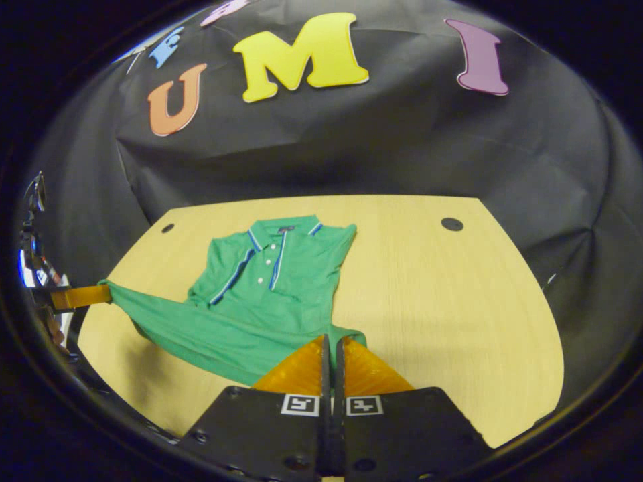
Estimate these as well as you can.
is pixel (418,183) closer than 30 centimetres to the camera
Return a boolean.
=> False
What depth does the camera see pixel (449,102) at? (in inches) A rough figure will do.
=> Close to 13 inches.
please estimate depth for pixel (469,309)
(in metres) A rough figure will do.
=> Roughly 0.25 metres.
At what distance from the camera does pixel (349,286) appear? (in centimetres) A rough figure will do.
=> The camera is 33 centimetres from pixel (349,286).
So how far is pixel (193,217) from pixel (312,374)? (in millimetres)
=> Roughly 707 millimetres.
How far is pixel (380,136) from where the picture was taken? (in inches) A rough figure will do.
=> 18 inches or so.
